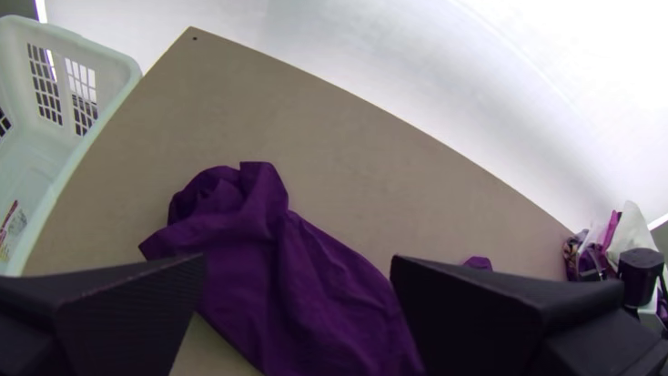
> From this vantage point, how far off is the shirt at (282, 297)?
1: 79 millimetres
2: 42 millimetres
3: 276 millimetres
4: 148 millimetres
3
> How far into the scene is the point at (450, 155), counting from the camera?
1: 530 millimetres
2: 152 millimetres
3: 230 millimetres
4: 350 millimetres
1
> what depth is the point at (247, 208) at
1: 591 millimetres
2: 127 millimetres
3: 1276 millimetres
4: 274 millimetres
4
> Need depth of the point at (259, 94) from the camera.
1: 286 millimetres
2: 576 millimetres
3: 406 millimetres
3
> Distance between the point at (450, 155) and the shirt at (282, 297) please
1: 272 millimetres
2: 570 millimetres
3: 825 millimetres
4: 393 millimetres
4
